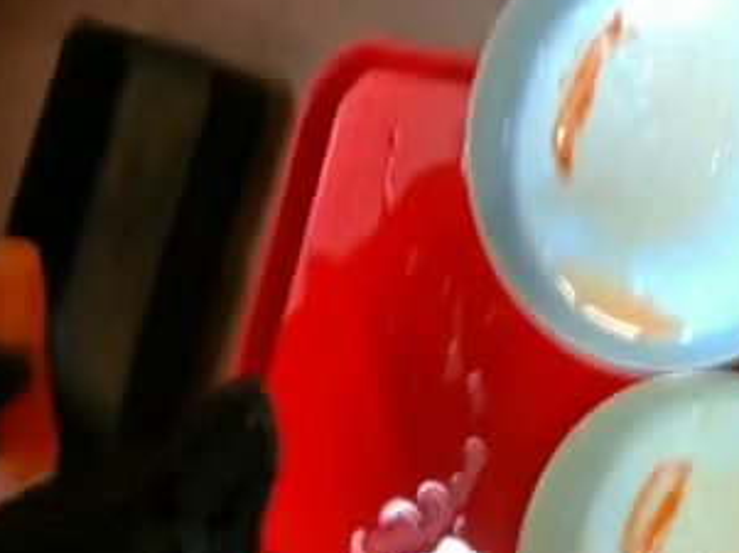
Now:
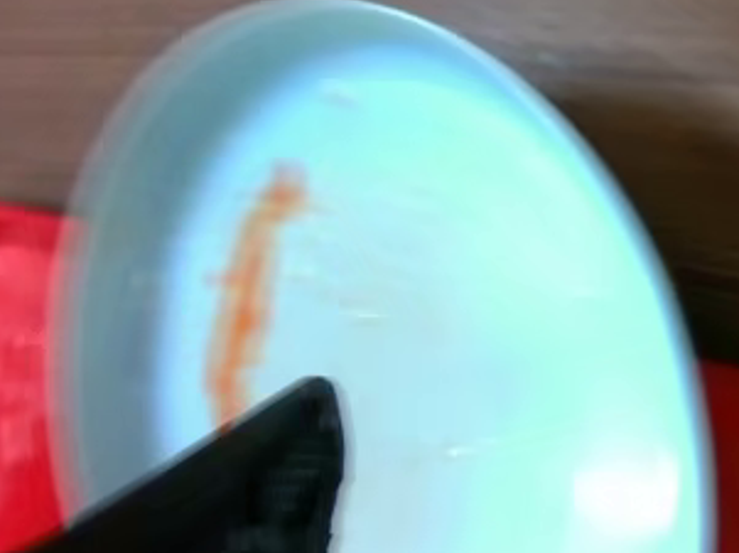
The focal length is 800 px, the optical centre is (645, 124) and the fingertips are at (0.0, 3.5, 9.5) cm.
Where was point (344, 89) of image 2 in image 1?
out of view
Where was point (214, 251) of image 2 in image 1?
[568, 62]
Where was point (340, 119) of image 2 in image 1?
out of view
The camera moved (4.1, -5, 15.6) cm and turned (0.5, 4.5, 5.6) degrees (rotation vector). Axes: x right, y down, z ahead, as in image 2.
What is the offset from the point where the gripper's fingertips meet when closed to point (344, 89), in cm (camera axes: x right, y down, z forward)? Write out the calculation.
Match in image 1: out of view, so can't triangulate
Depth ≈ 18.5 cm
Right of the camera = (x - centre x) * depth / focal length = (344 - 645) * 18.5 / 800 = -7.0 cm
Down from the camera = (y - centre y) * depth / focal length = (89 - 124) * 18.5 / 800 = -0.8 cm
Offset = (right, down, depth) - fingertips = (-7.0, -0.8, 18.5) - (0.0, 3.5, 9.5) = (-7.0, -4.3, 9.0) cm
If I closed now, would that point be between the fingertips? no
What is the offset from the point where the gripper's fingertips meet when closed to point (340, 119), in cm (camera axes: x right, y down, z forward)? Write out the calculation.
Match in image 1: out of view, so can't triangulate
Depth ≈ 18.8 cm
Right of the camera = (x - centre x) * depth / focal length = (340 - 645) * 18.8 / 800 = -7.2 cm
Down from the camera = (y - centre y) * depth / focal length = (119 - 124) * 18.8 / 800 = -0.1 cm
Offset = (right, down, depth) - fingertips = (-7.2, -0.1, 18.8) - (0.0, 3.5, 9.5) = (-7.2, -3.6, 9.3) cm
If I closed now, would that point be between the fingertips? no
